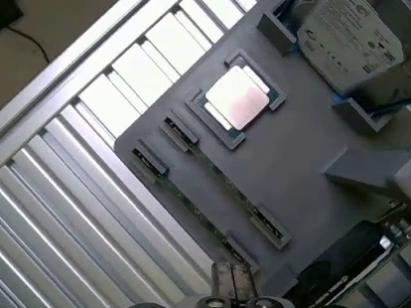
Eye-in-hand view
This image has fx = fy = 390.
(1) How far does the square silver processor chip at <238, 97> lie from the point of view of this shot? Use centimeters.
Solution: About 32.1 cm
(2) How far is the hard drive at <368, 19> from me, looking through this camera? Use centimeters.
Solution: About 22.2 cm
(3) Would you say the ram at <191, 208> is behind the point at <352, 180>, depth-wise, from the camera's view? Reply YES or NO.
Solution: YES
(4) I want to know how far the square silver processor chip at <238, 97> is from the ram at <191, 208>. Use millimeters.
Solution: About 101 mm
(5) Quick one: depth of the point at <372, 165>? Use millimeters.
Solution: About 251 mm
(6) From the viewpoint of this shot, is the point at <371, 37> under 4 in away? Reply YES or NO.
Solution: NO
